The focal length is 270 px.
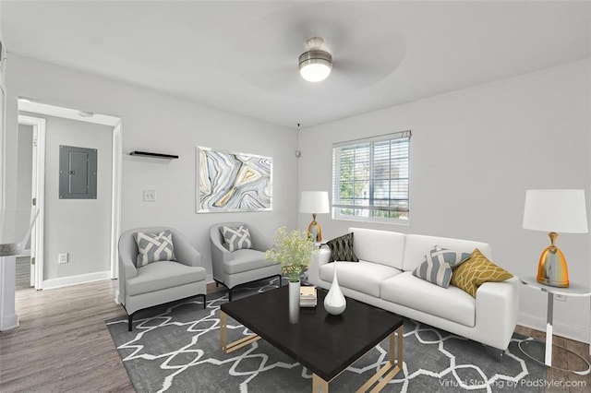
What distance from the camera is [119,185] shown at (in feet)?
10.4

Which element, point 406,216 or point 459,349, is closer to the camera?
point 459,349

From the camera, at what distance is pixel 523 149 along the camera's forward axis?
2.76 m

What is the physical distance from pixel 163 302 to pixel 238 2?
271 centimetres

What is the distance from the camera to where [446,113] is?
3277 mm

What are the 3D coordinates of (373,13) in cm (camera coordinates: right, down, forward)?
(55, -129, 188)

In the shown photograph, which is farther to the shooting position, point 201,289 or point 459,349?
point 201,289

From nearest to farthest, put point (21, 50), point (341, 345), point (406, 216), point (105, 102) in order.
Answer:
point (341, 345) < point (21, 50) < point (105, 102) < point (406, 216)

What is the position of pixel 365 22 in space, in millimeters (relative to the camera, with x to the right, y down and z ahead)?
(514, -1282, 1960)

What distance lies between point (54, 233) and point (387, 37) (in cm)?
459

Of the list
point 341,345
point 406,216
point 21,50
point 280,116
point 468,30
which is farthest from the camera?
point 280,116

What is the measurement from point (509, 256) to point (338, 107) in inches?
108

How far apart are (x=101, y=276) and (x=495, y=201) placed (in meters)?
5.28

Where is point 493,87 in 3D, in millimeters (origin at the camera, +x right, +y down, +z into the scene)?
(2180, -1204, 2928)

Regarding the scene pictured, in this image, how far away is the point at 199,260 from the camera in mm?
3041

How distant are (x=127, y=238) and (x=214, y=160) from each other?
154 cm

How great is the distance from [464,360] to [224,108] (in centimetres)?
398

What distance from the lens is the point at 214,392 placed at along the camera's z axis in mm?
1712

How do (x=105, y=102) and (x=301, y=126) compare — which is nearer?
(x=105, y=102)

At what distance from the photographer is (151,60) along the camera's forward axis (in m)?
2.57

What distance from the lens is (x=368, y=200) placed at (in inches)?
162

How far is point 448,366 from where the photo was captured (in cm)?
199

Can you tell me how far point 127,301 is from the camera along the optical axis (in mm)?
2492
